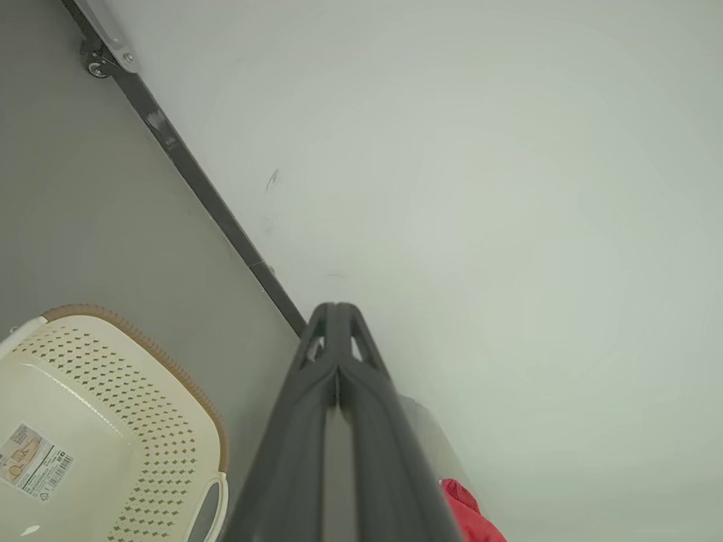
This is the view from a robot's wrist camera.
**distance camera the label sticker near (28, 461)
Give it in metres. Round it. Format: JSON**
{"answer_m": 0.38}

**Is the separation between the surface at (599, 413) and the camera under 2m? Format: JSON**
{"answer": true}

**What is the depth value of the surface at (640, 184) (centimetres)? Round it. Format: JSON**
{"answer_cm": 71}

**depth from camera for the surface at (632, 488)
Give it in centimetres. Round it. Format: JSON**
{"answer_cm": 127}

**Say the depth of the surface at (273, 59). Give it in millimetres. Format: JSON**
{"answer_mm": 649}

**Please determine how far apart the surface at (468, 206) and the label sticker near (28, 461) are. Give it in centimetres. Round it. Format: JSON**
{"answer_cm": 81}

